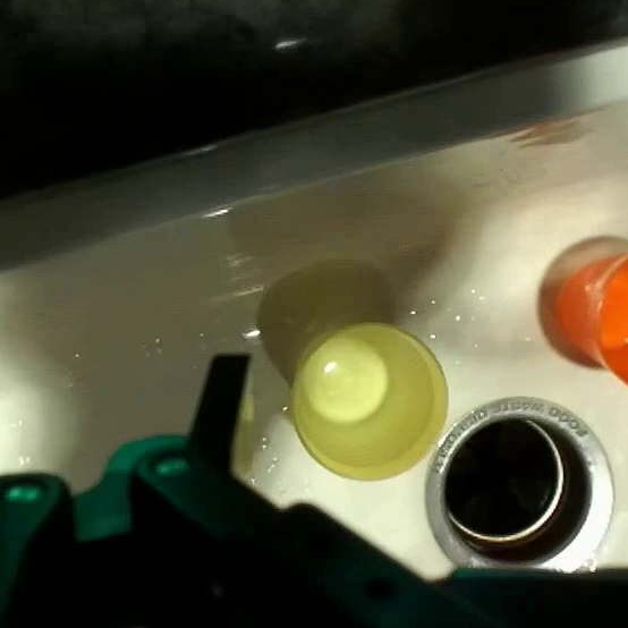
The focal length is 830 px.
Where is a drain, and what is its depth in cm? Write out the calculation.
Location: (517, 498)
Opposite edges: (429, 479), (610, 486)
Span in the image = sqrt((610 - 429)**2 + (486 - 479)**2) = 181 px
True span ~ 10.8 cm
Distance from the camera = focal length * true span / span in the image = 830 * 10.8 / 181 = 49.5 cm
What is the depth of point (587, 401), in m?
0.49
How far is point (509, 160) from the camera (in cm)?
47.9
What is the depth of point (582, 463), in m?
0.50
